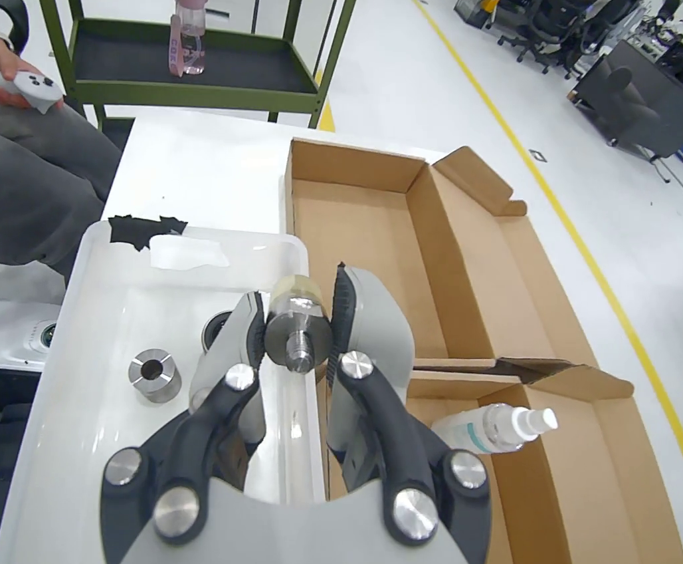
Operator: Tell me how far into the scene the spot at pixel [596, 282] sits, measured from the camera.
Robot: 1.68 m
Operator: Tell me how far into the scene the spot at pixel [636, 88] sits, measured from the camera.
Robot: 2.67 m
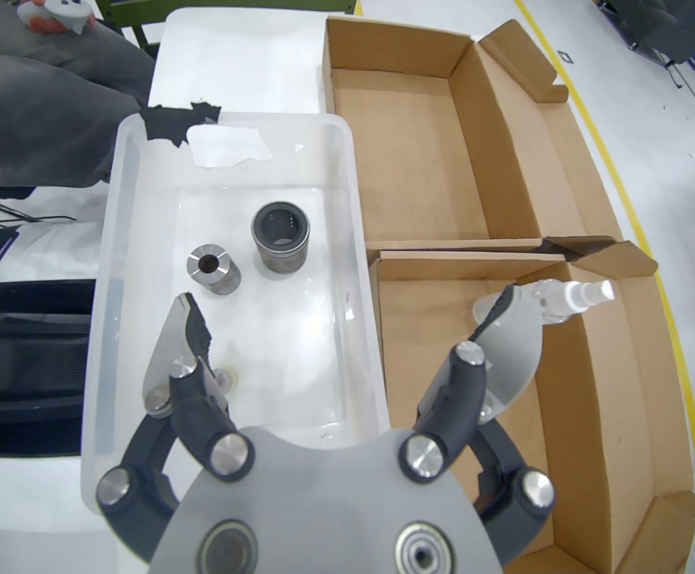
Operator: Tell me how far into the scene the spot at pixel [289, 139] sits, measured from the camera.
Robot: 0.25 m
Operator: Tell me how far into the scene the spot at pixel [582, 503] sits, measured from the camera.
Robot: 0.23 m
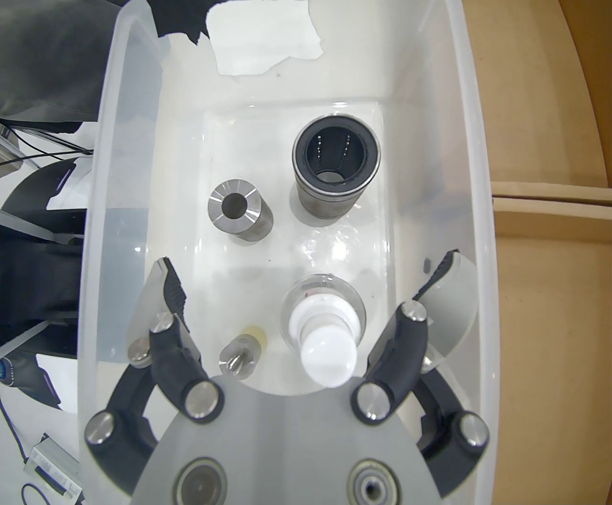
Operator: Tell me how far into the scene the spot at pixel [231, 120] sits, measured from the camera.
Robot: 0.22 m
Operator: Tell me how far into the scene the spot at pixel [434, 227] sits, measured from the camera.
Robot: 0.13 m
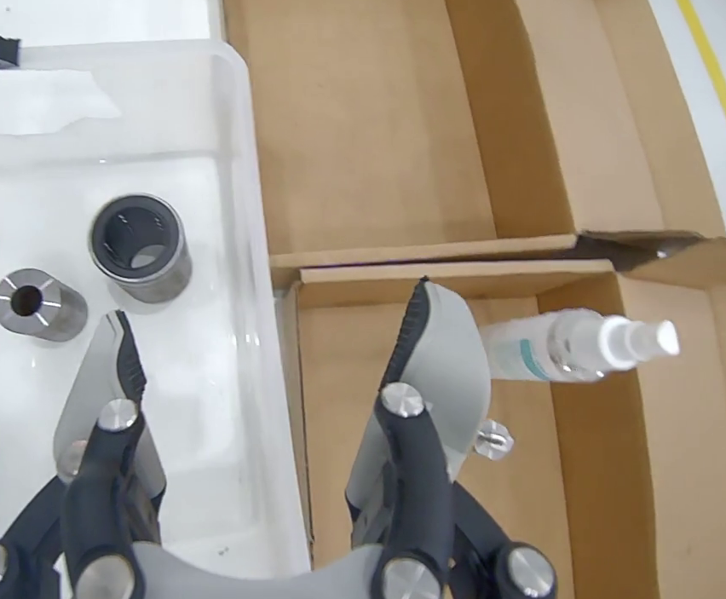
Operator: Tell me how far into the scene the spot at pixel [209, 180] sits, measured from the camera.
Robot: 0.29 m
Operator: Tell me how far into the scene the spot at pixel [112, 112] sits, measured from the camera.
Robot: 0.23 m
